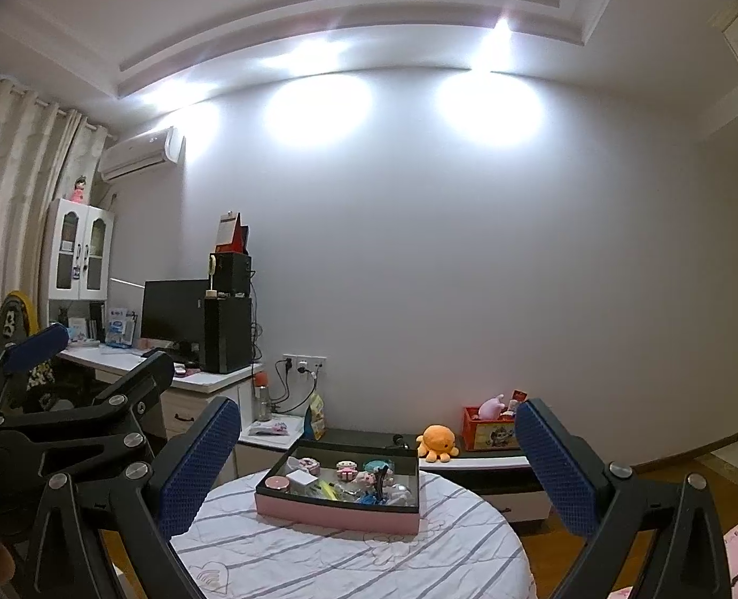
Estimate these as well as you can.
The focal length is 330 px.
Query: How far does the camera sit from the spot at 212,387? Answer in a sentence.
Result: The depth of the spot at 212,387 is 1232 mm.
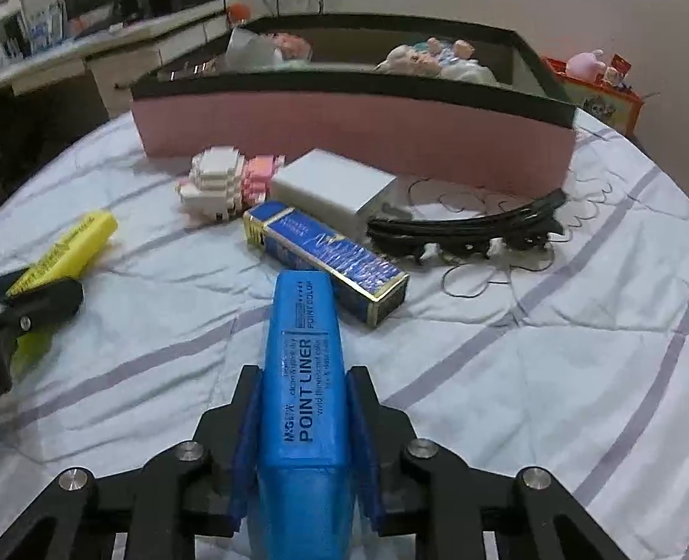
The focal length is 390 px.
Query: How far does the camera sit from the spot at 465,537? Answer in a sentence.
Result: The depth of the spot at 465,537 is 52 mm.
